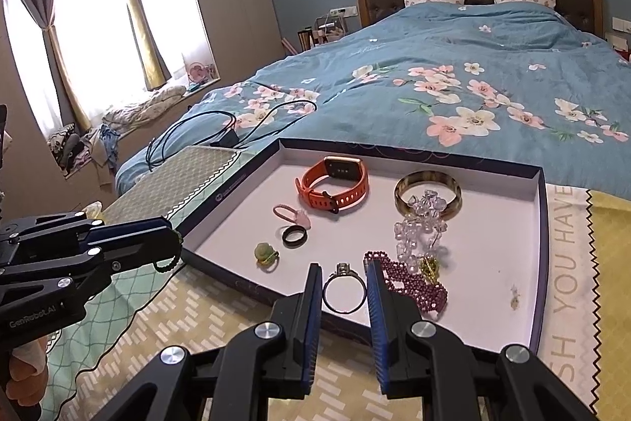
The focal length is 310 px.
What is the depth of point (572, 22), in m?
1.30
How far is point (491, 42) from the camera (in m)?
1.10
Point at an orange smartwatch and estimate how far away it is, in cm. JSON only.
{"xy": [350, 169], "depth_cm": 31.3}
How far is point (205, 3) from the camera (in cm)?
193.5
